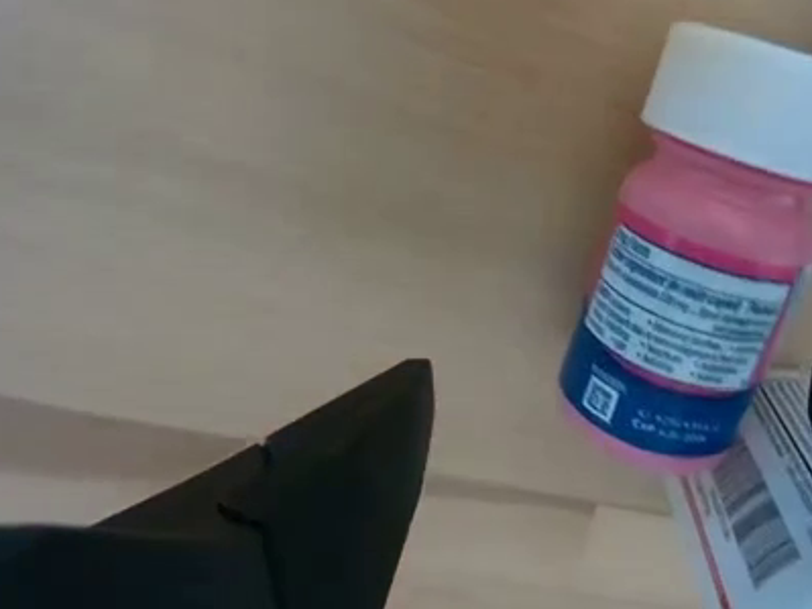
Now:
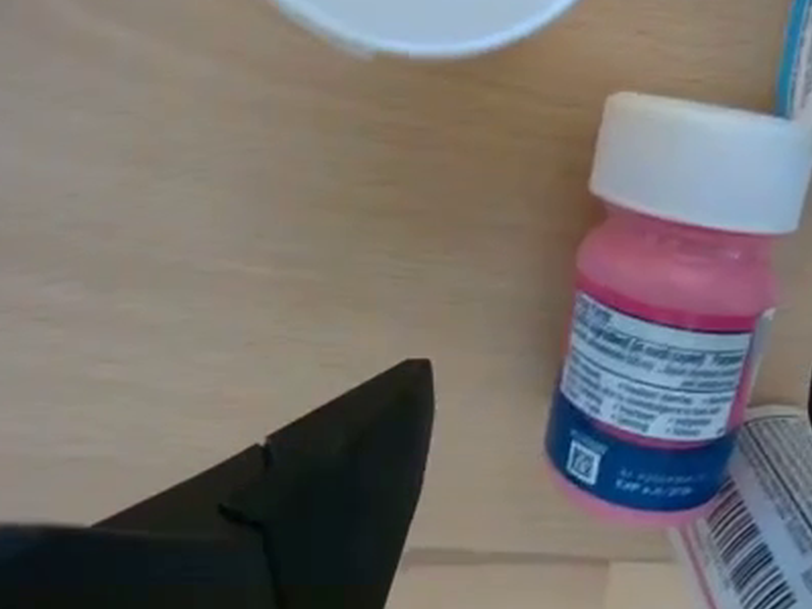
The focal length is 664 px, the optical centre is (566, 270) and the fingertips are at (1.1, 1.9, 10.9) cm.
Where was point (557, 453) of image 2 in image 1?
[573, 387]
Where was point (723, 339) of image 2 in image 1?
[762, 287]
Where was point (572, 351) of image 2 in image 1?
[603, 284]
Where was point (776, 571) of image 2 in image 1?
[781, 527]
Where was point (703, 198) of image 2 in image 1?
[761, 139]
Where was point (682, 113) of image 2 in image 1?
[751, 48]
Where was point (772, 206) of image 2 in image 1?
out of view
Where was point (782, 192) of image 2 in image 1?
out of view
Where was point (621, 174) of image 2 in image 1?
[679, 104]
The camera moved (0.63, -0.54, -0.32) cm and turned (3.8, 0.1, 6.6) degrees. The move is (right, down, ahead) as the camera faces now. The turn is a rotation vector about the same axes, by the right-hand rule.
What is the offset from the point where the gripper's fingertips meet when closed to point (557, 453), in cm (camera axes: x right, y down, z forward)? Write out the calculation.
In image 1: (573, 387)
Lens distortion: small
Without the rotation = (573, 387) rotated by (-3.8, -0.1, -6.6) degrees = (588, 431)
Parallax in x = 588 - 557 = 31 px
Pixels from centre = 588 - 566 = 22 px
Depth = (focal length * move right - pixels from centre * move ahead) / parallax = (664 * 0.63 - 22 * (-0.32)) / 31 = (418.32 - (-7.04)) / 31 = 425.36 / 31 = 13.7 cm
Right of the camera = (x - centre x) * depth / focal length = (557 - 566) * 13.7 / 664 = -0.2 cm
Down from the camera = (y - centre y) * depth / focal length = (453 - 270) * 13.7 / 664 = 3.8 cm
From the fingertips = (right, down, depth) - fingertips = (-0.2, 3.8, 13.7) - (1.1, 1.9, 10.9) = (-1.3, 1.9, 2.8) cm
Would closing now pinch that exact spot? no
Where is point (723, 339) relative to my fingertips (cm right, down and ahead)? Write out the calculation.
In image 1: (762, 287)
Lens distortion: small
Without the rotation = (762, 287) rotated by (-3.8, -0.1, -6.6) degrees = (764, 308)
Parallax in x = 764 - 723 = 41 px
Pixels from centre = 764 - 566 = 198 px
Depth = (focal length * move right - pixels from centre * move ahead) / parallax = (664 * 0.63 - 198 * (-0.32)) / 41 = (418.32 - (-63.36)) / 41 = 481.68 / 41 = 11.7 cm
Right of the camera = (x - centre x) * depth / focal length = (723 - 566) * 11.7 / 664 = 2.8 cm
Down from the camera = (y - centre y) * depth / focal length = (339 - 270) * 11.7 / 664 = 1.2 cm
From the fingertips = (right, down, depth) - fingertips = (2.8, 1.2, 11.7) - (1.1, 1.9, 10.9) = (1.7, -0.7, 0.8) cm
Would closing now pinch that exact spot? maybe
